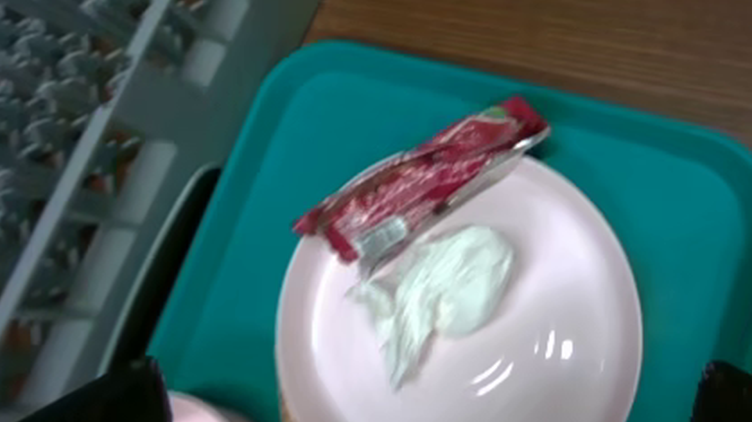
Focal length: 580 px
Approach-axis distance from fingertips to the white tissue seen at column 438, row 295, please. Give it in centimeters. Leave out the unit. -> 15.8
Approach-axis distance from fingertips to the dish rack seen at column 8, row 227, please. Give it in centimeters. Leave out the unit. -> 27.7
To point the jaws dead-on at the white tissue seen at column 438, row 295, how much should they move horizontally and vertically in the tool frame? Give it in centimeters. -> 0.4 to the right, 9.5 down
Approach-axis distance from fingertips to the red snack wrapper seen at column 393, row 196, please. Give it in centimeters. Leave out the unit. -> 20.8
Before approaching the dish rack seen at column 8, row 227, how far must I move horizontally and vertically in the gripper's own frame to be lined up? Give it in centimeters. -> 29.3 to the left, 12.7 down
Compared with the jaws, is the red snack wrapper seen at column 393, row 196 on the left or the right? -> left
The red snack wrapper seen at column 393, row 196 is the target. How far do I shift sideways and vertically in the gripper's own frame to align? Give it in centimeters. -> 1.9 to the left, 6.8 down
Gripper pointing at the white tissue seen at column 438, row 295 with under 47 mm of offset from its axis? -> No.
